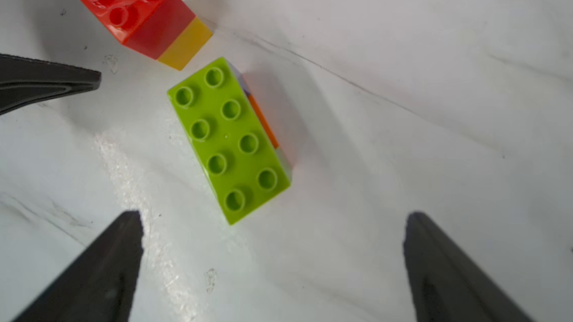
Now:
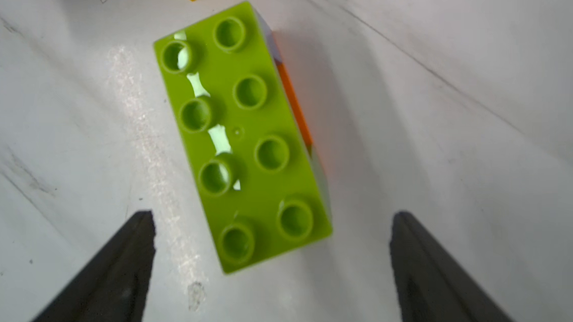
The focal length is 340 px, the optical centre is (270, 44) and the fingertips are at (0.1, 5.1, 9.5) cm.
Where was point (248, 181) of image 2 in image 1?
[236, 162]
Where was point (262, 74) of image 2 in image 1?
[237, 98]
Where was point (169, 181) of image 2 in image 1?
[181, 196]
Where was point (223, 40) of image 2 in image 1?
[210, 82]
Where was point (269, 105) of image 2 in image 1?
[244, 115]
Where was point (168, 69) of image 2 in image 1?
[179, 104]
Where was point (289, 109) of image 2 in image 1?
[255, 115]
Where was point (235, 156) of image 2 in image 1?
[227, 150]
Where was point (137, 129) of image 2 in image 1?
[151, 163]
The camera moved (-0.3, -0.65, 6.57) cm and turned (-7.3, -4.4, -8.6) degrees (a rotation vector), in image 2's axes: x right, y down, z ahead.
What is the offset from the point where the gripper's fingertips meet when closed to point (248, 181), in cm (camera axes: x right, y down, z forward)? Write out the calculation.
Same point in image 1: (236, 162)
Lens distortion: small
Without the rotation = (236, 162) rotated by (7.3, 4.4, 8.6) degrees = (249, 111)
Parallax in y = 111 - 181 = -70 px
Pixels from centre = 111 - 44 = 67 px
Depth = (focal length * move down - pixels from centre * move ahead) / parallax = (340 * (-0.65) - 67 * 6.57) / (-70) = (-221 - 440.19) / (-70) = -661.19 / (-70) = 9.4 cm
Right of the camera ~ -0.6 cm
Down from the camera ~ 3.5 cm
Offset = (right, down, depth) - fingertips = (-0.6, 3.5, 9.4) - (0.1, 5.1, 9.5) = (-0.7, -1.6, -0.1) cm
Between the fingers? maybe
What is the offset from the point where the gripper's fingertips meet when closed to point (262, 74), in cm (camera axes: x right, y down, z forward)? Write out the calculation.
Same point in image 1: (237, 98)
Lens distortion: small, but non-square pixels can throw off triangulation
Estimated depth ~ 9.5 cm
Right of the camera = (x - centre x) * depth / focal length = (262 - 270) * 9.5 / 340 = -0.2 cm
Down from the camera = (y - centre y) * depth / focal length = (74 - 44) * 9.5 / 340 = 0.8 cm
Offset = (right, down, depth) - fingertips = (-0.2, 0.8, 9.5) - (0.1, 5.1, 9.5) = (-0.3, -4.3, 0.0) cm
Between the fingers? no
